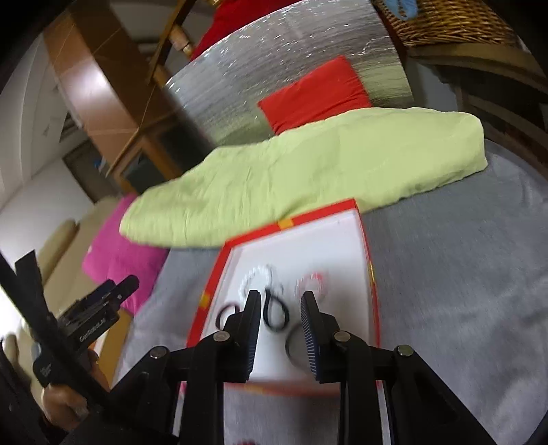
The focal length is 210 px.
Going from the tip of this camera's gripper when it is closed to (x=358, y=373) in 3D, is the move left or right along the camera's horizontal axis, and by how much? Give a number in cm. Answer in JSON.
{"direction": "right", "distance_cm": 2.5}

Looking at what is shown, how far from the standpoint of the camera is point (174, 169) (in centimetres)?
84.4

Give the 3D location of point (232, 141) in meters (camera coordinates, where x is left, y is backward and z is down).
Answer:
(0.215, -0.909, -0.476)

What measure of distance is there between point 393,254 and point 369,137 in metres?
0.217

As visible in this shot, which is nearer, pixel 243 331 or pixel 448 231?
pixel 243 331

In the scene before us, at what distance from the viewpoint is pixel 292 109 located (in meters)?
0.682

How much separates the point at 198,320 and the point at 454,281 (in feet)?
1.193

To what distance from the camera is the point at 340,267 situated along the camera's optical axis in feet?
0.876

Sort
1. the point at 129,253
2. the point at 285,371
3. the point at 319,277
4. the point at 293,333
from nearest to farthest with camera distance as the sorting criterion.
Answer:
the point at 285,371, the point at 293,333, the point at 319,277, the point at 129,253

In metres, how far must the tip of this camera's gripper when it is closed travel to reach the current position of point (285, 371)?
0.133

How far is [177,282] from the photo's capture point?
459 millimetres

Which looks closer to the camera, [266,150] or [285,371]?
[285,371]

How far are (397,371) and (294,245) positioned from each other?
0.939 feet

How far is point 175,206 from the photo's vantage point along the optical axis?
461 mm

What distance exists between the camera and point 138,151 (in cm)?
75.3

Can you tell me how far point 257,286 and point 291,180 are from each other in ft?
0.634

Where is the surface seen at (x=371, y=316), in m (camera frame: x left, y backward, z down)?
(-0.100, -0.201, 0.081)

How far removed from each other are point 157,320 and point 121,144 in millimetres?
883

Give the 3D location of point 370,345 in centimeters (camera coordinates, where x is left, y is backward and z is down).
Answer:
(-9.3, -17.8, 10.5)

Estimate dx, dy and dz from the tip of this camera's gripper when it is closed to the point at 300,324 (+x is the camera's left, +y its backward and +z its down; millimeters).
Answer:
(-26, -108, 63)

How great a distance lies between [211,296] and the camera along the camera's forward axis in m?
0.344

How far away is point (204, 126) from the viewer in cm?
85.5

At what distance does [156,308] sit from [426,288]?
1.750ft

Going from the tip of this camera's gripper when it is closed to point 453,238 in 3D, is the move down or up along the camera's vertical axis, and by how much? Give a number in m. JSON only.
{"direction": "up", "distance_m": 0.041}

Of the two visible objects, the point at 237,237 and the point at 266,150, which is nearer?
the point at 237,237

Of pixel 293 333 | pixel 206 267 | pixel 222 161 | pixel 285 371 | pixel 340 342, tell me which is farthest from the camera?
pixel 222 161

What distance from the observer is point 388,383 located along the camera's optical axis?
0.060m
